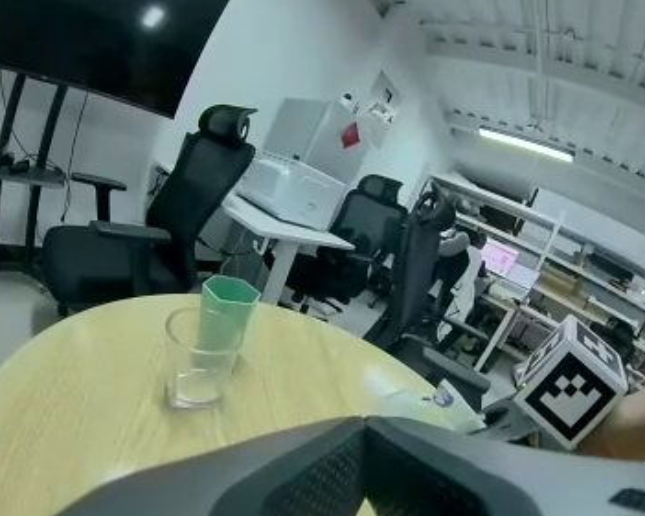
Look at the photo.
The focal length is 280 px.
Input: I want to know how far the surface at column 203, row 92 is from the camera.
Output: The surface at column 203, row 92 appears at a camera distance of 2.13 metres.
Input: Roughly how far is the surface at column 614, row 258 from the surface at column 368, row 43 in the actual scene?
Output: The distance separating the surface at column 614, row 258 and the surface at column 368, row 43 is roughly 5.23 metres.
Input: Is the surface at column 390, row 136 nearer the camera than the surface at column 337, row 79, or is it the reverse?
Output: Weighing the surface at column 390, row 136 against the surface at column 337, row 79 for camera distance, the nearer is the surface at column 337, row 79.
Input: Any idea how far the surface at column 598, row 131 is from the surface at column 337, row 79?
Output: The Euclidean distance from the surface at column 598, row 131 to the surface at column 337, row 79 measures 3.98 metres.
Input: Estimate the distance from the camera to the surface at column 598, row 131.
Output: The depth of the surface at column 598, row 131 is 2.81 metres.
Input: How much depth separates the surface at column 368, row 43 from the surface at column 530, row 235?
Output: The distance from the camera to the surface at column 530, row 235 exceeds that to the surface at column 368, row 43 by 1.32 metres.
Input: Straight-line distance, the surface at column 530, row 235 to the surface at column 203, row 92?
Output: Measured point to point, the surface at column 530, row 235 and the surface at column 203, row 92 are 5.46 metres apart.
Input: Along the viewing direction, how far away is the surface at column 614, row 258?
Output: From the viewpoint of this photo, the surface at column 614, row 258 is 3.24 metres away.
